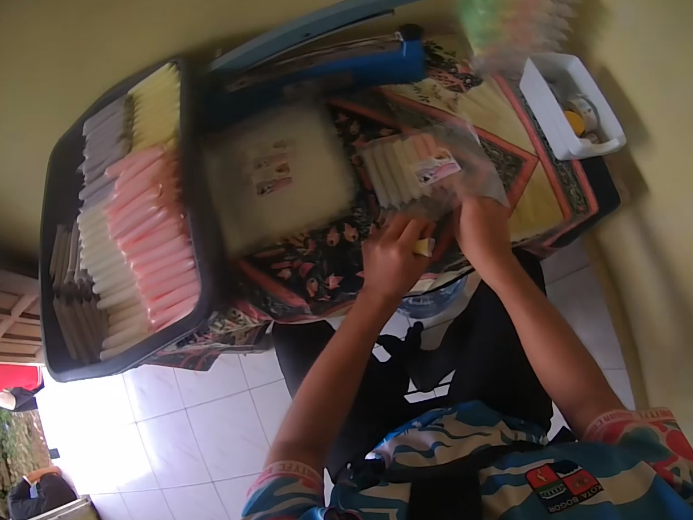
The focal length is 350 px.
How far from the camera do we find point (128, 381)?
1214mm

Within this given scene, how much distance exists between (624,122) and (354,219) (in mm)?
615

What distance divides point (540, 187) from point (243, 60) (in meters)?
0.52

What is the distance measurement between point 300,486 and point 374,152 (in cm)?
47.6

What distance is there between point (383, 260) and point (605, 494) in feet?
1.14

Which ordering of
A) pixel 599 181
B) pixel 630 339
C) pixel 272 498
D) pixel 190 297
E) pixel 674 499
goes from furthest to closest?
pixel 630 339 > pixel 599 181 > pixel 190 297 > pixel 272 498 > pixel 674 499

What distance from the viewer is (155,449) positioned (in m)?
1.16

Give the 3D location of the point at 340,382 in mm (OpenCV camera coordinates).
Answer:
(-10, 153, 420)

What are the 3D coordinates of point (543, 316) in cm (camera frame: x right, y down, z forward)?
(24.2, 6.6, 37.7)

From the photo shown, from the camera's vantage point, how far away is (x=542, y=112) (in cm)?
50.0

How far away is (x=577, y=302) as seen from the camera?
2.874ft

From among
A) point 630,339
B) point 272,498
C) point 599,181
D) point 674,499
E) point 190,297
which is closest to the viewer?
point 674,499

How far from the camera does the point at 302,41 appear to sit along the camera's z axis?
0.47 metres

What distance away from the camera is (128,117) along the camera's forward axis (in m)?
0.50

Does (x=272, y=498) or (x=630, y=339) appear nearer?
(x=272, y=498)

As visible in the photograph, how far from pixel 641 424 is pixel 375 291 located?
370mm

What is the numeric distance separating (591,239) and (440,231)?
607mm

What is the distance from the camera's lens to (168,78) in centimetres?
48.8

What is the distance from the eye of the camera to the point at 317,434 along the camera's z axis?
0.40 metres

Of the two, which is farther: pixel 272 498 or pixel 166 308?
pixel 166 308

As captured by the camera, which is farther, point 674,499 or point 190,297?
point 190,297

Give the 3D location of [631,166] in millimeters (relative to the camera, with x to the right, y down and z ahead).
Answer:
(607, -228, 552)

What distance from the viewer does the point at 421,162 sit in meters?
0.51
